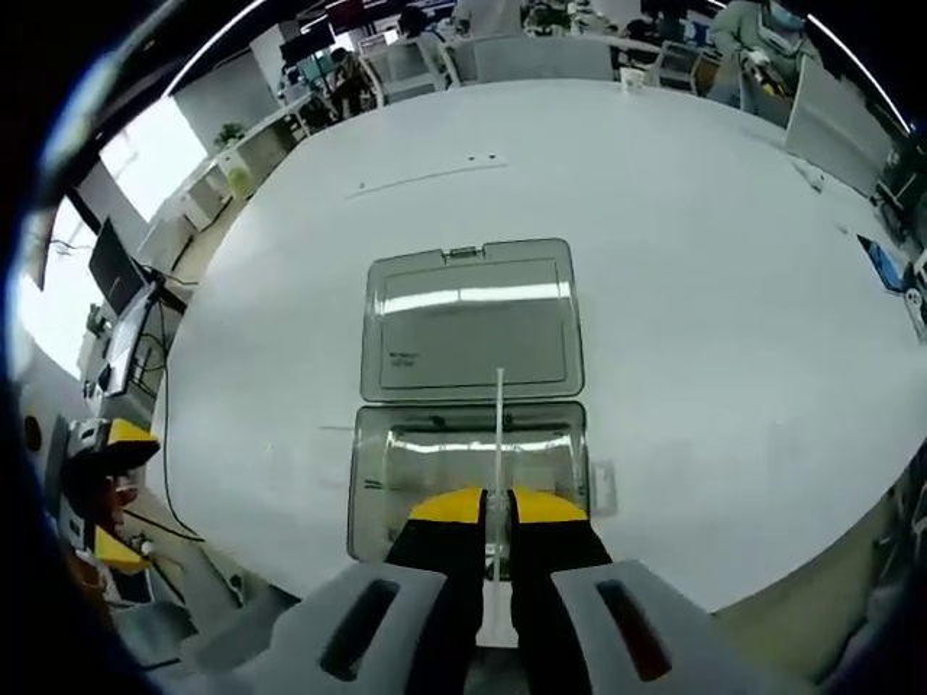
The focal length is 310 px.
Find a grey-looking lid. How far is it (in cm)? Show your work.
Location: (455, 314)
Opposite edges: (466, 250), (473, 400)
Apparent size = sqrt((473 - 466)**2 + (400 - 250)**2) = 150 px
Actual size ~ 11.6 cm
Depth = focal length * actual size / apparent size = 310 * 11.6 / 150 = 24.0 cm
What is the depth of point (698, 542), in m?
0.164
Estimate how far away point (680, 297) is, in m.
0.262
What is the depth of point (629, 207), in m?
0.328
